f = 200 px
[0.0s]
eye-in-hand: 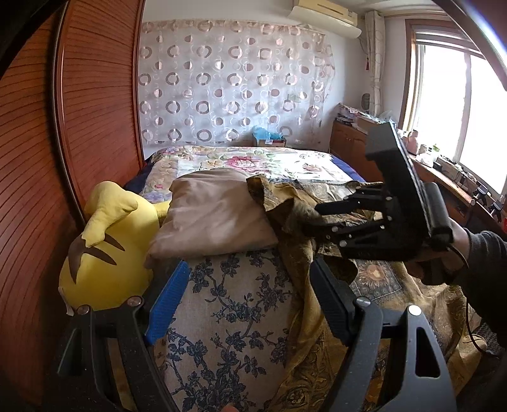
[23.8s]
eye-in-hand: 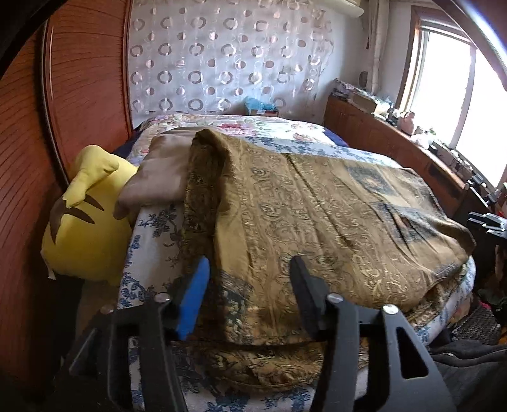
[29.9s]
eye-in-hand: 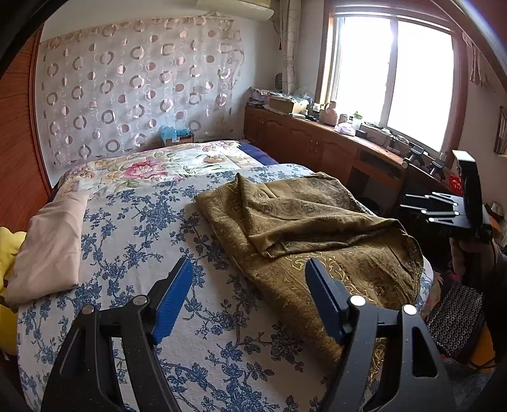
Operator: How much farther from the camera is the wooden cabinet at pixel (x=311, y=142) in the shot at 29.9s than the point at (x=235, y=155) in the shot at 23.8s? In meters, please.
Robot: 1.254 m
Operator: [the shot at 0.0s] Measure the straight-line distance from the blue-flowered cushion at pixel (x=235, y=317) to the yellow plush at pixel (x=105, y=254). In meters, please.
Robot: 0.322 m
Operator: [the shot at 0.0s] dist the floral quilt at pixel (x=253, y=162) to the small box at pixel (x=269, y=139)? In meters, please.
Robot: 0.809 m
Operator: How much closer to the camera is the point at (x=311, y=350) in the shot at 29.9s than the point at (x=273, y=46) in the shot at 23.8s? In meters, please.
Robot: 1.285 m
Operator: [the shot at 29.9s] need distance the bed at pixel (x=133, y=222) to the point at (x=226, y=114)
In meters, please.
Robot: 2.081 m
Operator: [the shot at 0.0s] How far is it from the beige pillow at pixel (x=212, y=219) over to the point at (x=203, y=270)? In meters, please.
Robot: 0.077 m
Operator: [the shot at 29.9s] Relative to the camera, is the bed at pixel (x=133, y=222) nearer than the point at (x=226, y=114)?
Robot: Yes
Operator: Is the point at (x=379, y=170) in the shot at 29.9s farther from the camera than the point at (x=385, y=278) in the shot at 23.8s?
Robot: Yes
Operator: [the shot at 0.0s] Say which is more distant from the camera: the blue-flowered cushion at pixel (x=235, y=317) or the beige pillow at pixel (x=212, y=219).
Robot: The beige pillow
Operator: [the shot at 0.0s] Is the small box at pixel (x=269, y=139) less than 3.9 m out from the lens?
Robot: Yes
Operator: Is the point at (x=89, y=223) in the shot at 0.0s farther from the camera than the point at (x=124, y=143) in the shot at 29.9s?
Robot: No
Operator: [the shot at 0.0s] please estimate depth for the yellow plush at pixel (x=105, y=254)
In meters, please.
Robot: 0.325 m
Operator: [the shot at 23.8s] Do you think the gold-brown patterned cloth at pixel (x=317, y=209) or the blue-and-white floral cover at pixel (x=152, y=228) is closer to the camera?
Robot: The blue-and-white floral cover
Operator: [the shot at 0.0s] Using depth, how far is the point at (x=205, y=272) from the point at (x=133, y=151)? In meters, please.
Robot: 1.063 m
